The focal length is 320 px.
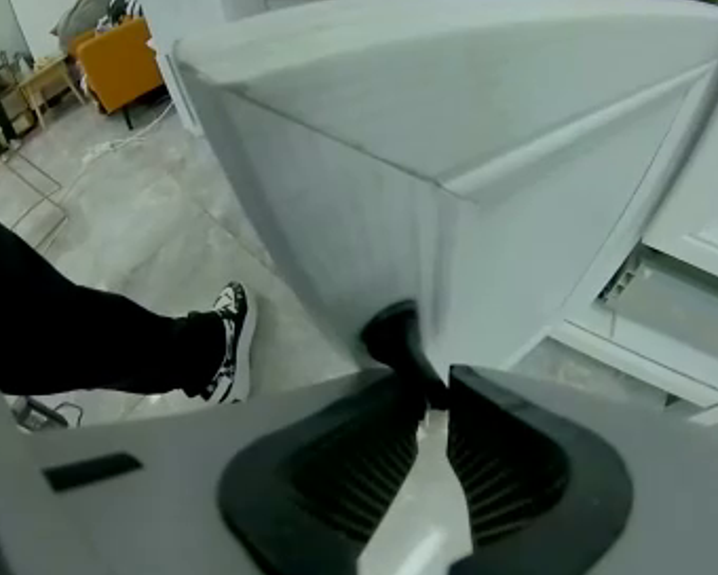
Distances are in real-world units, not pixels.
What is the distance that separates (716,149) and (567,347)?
21.70 inches

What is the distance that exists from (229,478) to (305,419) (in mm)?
25

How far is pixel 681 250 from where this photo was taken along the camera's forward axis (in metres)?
0.20

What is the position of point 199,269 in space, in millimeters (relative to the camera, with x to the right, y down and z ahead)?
(-463, -39, 925)

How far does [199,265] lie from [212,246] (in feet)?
0.23

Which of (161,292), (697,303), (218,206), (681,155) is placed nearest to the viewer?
(681,155)

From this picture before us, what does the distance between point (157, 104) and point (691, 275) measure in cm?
244.1

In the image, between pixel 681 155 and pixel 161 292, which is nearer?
pixel 681 155

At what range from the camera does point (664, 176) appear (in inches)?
6.61

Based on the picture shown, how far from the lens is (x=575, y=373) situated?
0.56 metres

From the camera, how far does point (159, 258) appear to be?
0.98 m

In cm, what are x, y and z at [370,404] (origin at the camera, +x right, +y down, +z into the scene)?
(0.3, 3.3, 9.1)

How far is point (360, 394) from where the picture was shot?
0.10 m

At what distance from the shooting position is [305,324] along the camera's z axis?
30.31 inches

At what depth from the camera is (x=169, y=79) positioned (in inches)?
44.44

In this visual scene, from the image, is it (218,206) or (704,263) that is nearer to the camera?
(704,263)

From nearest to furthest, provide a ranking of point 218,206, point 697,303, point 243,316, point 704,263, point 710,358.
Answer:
1. point 704,263
2. point 697,303
3. point 710,358
4. point 243,316
5. point 218,206

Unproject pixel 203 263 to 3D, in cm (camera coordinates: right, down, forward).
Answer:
(-45.6, -5.8, 93.4)

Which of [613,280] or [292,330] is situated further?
[292,330]

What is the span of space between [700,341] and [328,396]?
51.3cm

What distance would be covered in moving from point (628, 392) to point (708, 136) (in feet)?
1.94

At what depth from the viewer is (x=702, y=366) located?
31.1cm

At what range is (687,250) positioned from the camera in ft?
0.64
